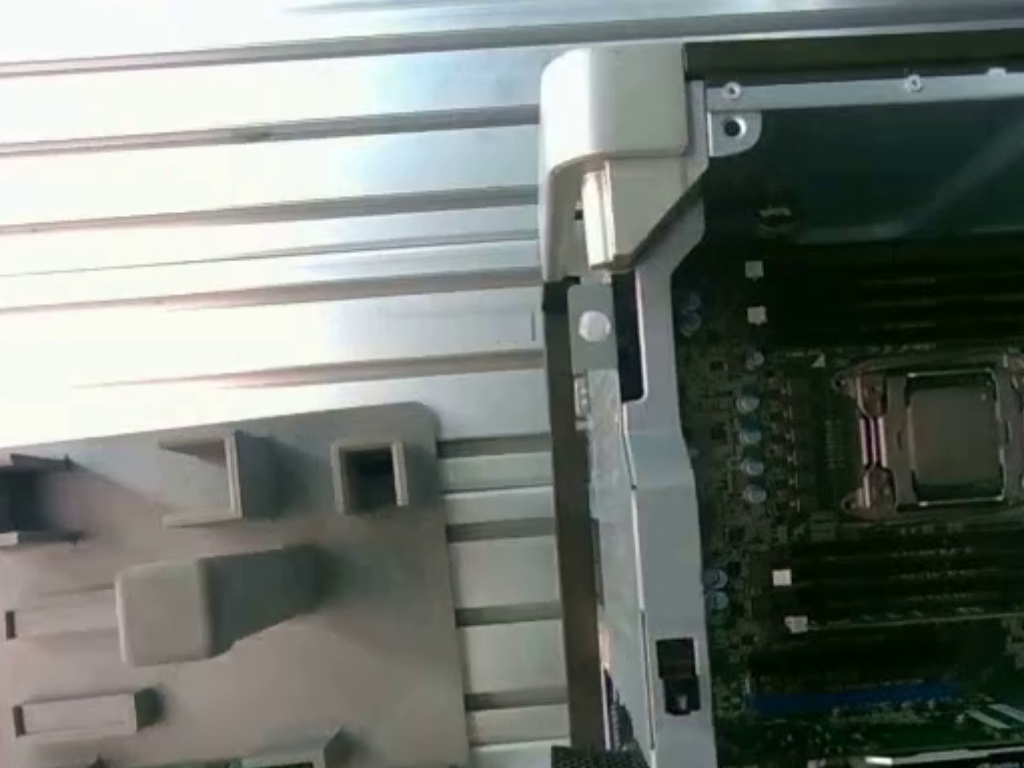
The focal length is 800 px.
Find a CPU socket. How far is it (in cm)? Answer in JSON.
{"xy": [944, 436], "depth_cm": 35.4}
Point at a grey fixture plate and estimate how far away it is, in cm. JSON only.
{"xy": [211, 652], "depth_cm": 22.7}
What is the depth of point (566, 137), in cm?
21.4
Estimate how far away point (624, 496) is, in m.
0.223
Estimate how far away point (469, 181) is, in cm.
38.0
